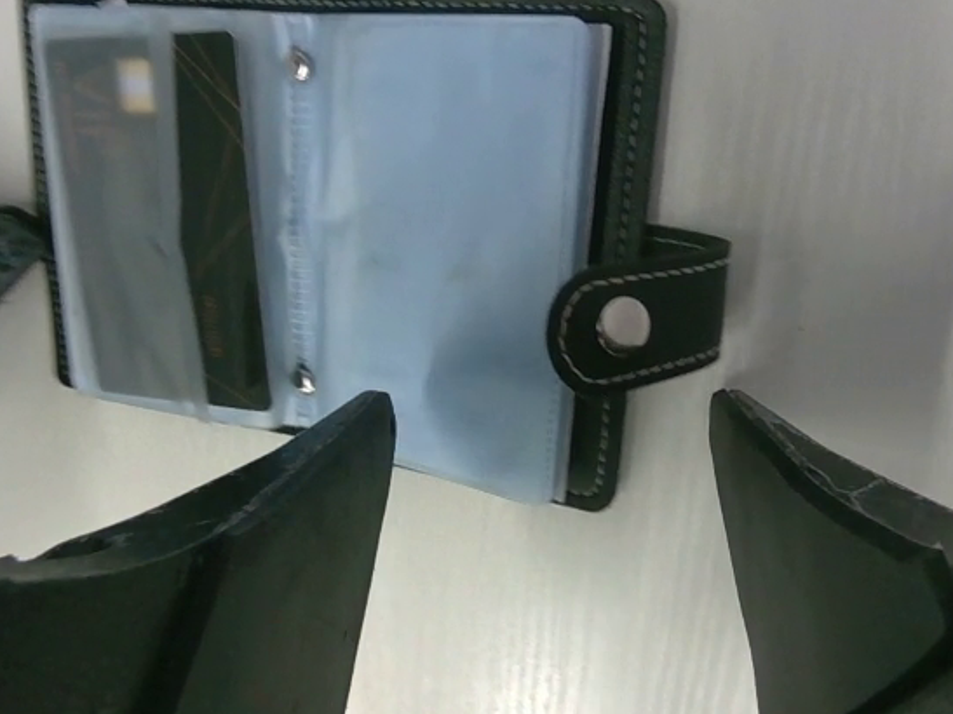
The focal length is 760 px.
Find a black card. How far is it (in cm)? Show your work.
Pixel: (209, 107)
Opposite edges: (197, 34), (234, 407)
Apparent size = √((234 - 197)² + (407 - 34)²) = 375 px
Physical size ≈ 8.6 cm
Distance from the camera = focal length · physical size / apparent size = 760 · 8.6 / 375 = 17.4 cm
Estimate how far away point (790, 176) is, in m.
0.139
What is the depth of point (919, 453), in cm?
14.4
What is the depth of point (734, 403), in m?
0.134
